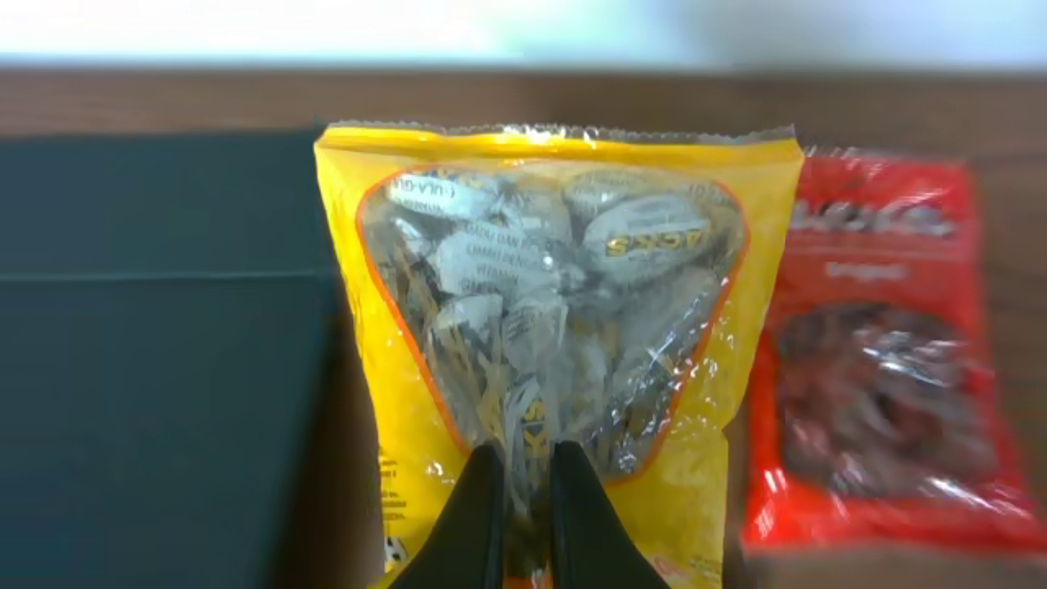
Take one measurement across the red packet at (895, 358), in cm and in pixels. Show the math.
True size ≈ 16.2 cm
Edges: (895, 539), (897, 158)
Size in pixels = sqrt((897 - 895)^2 + (539 - 158)^2) = 381 px
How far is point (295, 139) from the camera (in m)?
0.267
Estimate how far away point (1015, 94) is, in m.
0.265
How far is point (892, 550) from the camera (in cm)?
21.9
